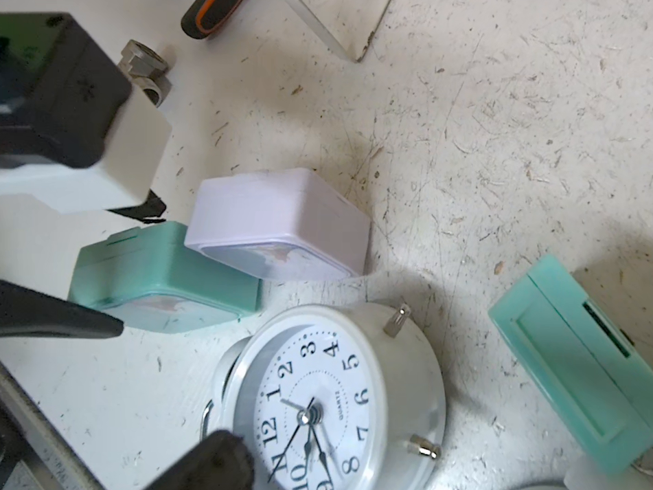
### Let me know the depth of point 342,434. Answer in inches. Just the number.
7.6

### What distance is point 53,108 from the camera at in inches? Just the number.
6.3

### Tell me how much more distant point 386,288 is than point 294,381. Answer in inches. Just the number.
1.2

